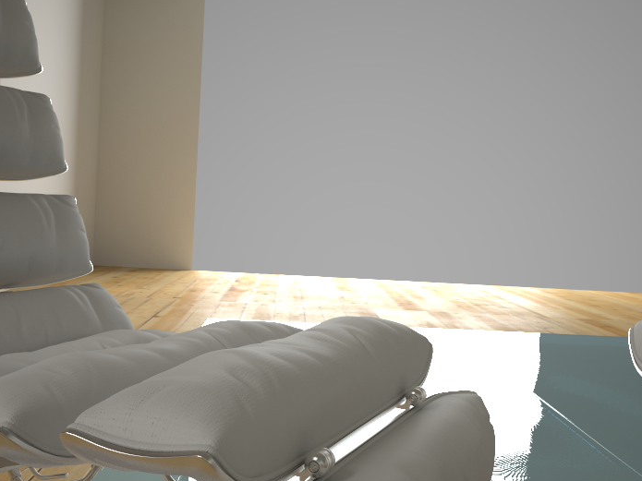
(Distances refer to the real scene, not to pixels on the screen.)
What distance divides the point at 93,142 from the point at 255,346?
5697 mm

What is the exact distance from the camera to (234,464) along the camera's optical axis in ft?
1.85

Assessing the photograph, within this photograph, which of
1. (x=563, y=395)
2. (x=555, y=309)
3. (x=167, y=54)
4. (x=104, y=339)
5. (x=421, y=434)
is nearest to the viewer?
(x=421, y=434)

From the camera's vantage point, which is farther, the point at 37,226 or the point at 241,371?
the point at 37,226

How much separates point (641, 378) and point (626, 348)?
699 mm

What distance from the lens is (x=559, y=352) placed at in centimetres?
326

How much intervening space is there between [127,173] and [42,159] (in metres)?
5.21

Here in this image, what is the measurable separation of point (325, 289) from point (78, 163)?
1931mm

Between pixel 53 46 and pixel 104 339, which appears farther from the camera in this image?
pixel 53 46

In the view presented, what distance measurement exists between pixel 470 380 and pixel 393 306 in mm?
2025

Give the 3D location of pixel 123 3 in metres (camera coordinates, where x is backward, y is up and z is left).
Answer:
(-6.24, 1.77, 1.47)

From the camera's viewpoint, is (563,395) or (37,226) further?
(563,395)

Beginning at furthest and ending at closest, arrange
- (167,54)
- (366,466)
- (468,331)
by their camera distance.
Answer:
(167,54) → (468,331) → (366,466)

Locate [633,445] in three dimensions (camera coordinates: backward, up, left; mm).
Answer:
(-1913, -491, -746)

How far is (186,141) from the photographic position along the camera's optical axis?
6300 mm

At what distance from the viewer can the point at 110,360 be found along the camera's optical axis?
755 mm

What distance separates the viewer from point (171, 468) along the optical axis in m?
0.55

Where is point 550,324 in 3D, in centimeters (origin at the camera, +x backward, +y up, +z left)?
(-415, -43, -118)

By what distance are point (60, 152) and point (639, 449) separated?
1445 mm

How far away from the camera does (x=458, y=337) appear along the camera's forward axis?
11.6 feet

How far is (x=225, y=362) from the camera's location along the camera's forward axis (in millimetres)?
657

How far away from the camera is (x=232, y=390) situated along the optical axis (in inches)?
24.0

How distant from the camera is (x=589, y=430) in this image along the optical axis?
6.67 ft
